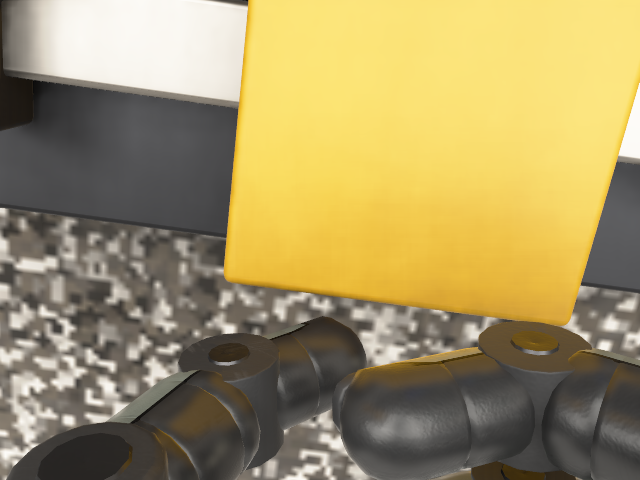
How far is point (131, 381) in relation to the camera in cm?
21.8

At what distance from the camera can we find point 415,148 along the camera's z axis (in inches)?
4.26

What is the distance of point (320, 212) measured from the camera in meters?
0.112

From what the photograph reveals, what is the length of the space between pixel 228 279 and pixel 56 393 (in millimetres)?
139

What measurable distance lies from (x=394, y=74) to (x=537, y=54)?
0.081ft

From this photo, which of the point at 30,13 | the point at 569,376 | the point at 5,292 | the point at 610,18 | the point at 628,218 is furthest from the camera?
the point at 5,292

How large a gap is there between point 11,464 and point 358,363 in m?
0.180

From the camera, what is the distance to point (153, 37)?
135mm

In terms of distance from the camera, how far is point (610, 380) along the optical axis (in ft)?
0.256

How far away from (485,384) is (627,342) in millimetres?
156

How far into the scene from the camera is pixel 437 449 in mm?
76

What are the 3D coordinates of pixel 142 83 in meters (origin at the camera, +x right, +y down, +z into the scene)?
(-0.041, -0.036, 0.139)

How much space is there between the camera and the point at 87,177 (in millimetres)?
162

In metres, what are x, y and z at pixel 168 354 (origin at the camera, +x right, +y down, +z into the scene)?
(-0.054, 0.041, 0.214)

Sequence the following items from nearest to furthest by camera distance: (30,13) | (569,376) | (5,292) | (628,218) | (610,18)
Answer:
(569,376) → (610,18) → (30,13) → (628,218) → (5,292)

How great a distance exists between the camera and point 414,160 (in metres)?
0.109

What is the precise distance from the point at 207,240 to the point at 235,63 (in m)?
0.078

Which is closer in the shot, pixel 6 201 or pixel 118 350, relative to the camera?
pixel 6 201

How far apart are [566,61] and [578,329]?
131 millimetres

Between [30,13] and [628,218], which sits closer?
[30,13]

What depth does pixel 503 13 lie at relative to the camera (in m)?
0.101

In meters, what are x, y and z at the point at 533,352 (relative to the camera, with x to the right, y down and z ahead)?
(0.030, 0.016, 0.084)

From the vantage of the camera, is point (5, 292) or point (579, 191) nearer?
point (579, 191)
